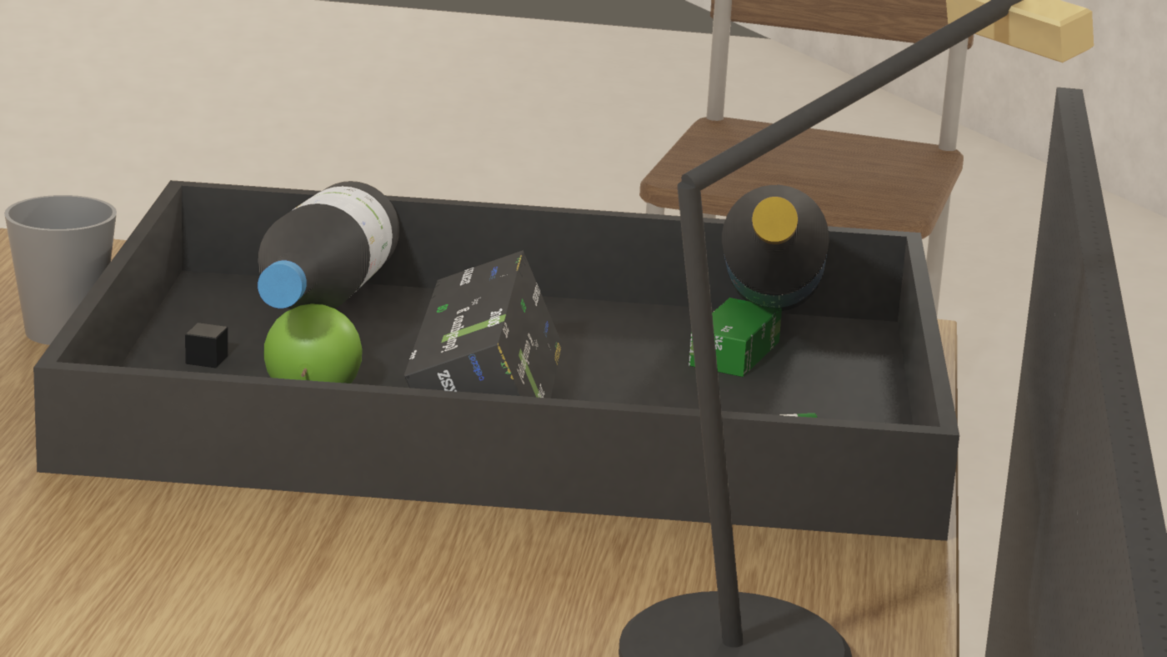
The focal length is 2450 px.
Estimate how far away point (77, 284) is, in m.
1.81
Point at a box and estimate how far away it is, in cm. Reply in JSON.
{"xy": [487, 333], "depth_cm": 163.1}
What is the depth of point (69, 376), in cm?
159.3
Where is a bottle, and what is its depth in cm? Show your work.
Pixel: (327, 247)
Edge pixels: (289, 211), (360, 286)
Size in the image = sqrt((360 - 289)^2 + (286 - 211)^2) = 103 px
True size: about 7.3 cm
Depth = focal length * true size / size in the image = 2450 * 7.3 / 103 = 173.6 cm
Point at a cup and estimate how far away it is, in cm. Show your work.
Pixel: (57, 256)
Edge pixels: (15, 275), (110, 259)
Size in the image = sqrt((110 - 15)^2 + (275 - 259)^2) = 96 px
True size: about 7.0 cm
Depth = focal length * true size / size in the image = 2450 * 7.0 / 96 = 178.6 cm
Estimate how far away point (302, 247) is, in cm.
171.4
